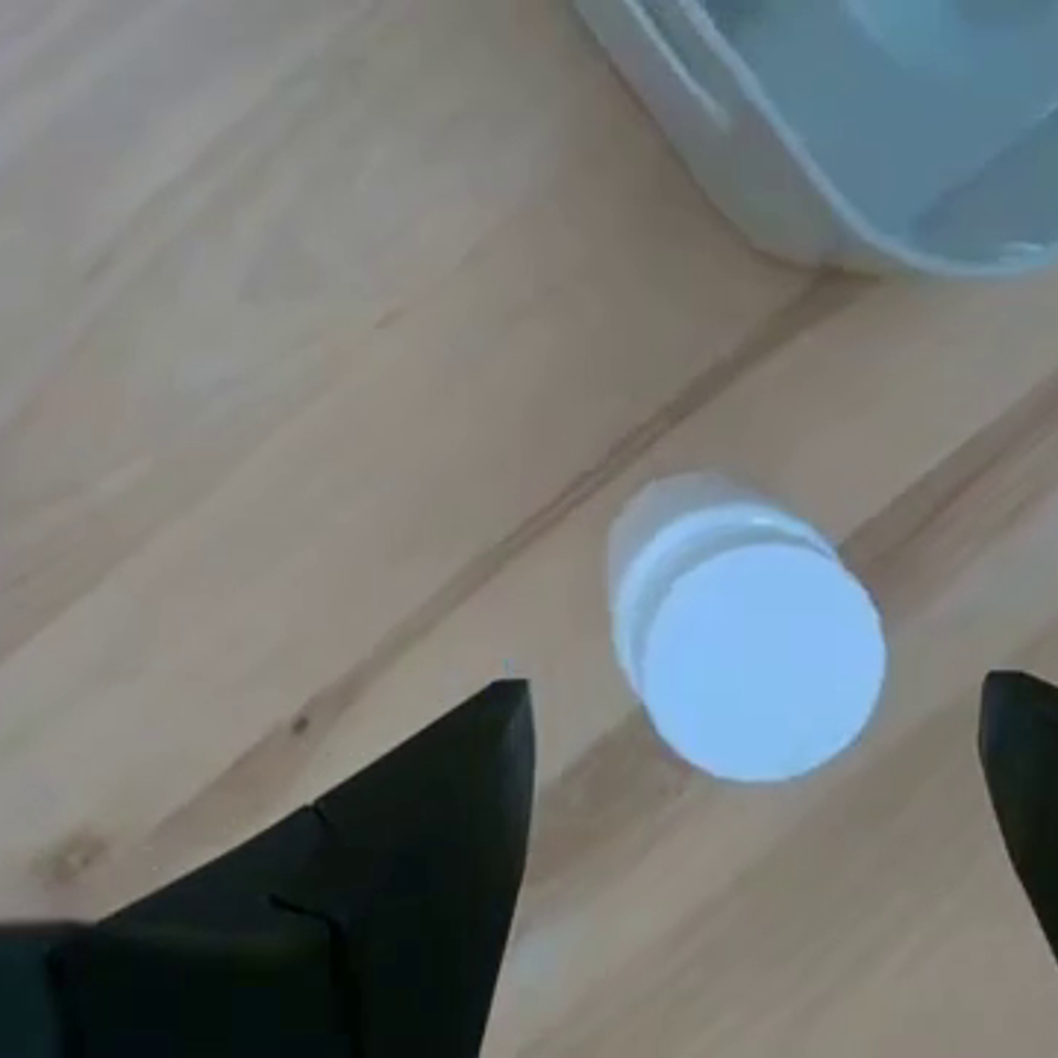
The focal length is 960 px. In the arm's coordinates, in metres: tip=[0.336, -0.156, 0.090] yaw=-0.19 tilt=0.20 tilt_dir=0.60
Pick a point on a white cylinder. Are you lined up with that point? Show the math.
White cylinder: at (745, 615)
Going straight down, the gripper lands at: (712, 640)
Gap right in the image ≈ 0.004 m
Gap up in the image ≈ 0.004 m
Image right, in the arm's axes = (cos(yaw), sin(yaw)) = (cos(-0.19), sin(-0.19)) = (0.982, -0.189)
Image up, in the arm's axes = (-sin(yaw), cos(yaw)) = (0.189, 0.982)
Move = gap right · image right + gap up · image up = 0.004 · (0.982, -0.189) + 0.004 · (0.189, 0.982) = (0.005, 0.003) m
Goal = tip + move = (0.336, -0.156) + (0.005, 0.003) = (0.341, -0.153) m
Distance to move = √(0.005² + 0.003²) = 0.006 m
Lined up (within 0.02 m)? 0.006 < 0.02, so yes
